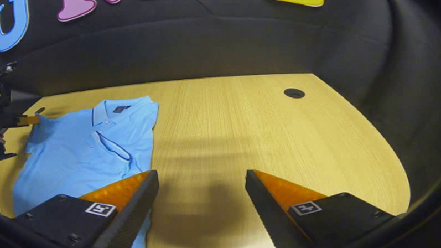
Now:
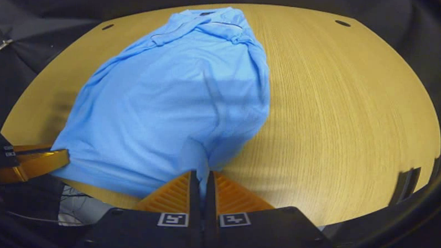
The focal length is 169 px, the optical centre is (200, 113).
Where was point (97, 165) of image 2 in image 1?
out of view
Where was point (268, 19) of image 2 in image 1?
[187, 117]
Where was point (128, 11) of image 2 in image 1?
[64, 93]
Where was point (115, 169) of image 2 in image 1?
out of view
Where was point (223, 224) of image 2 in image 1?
on the gripper
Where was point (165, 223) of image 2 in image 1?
on the gripper
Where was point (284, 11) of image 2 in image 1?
[219, 89]
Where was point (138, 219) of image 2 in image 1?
on the gripper
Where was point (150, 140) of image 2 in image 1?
out of view
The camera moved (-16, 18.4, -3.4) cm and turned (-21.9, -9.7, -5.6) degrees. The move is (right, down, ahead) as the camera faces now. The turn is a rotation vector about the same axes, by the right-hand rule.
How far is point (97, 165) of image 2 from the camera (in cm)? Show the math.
Match in image 1: out of view, so can't triangulate
Depth ≈ 17.9 cm
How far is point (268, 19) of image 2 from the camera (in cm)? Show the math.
Match in image 1: (187, 117)
Lens distortion: too large to triangulate
Depth ≈ 38.3 cm
